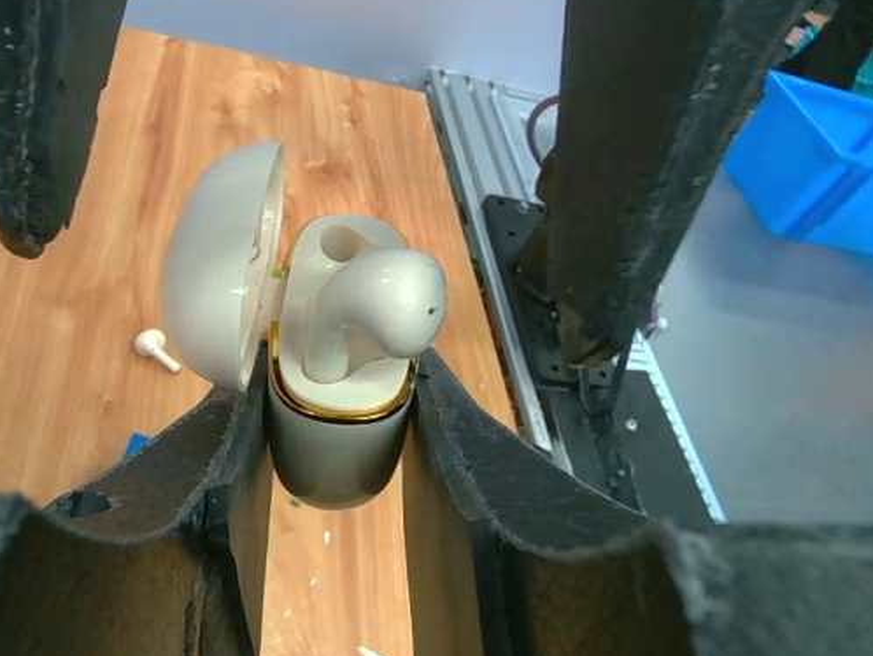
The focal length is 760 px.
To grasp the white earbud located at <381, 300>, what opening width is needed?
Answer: 1.4 centimeters
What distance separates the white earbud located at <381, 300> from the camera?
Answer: 9.7 centimeters
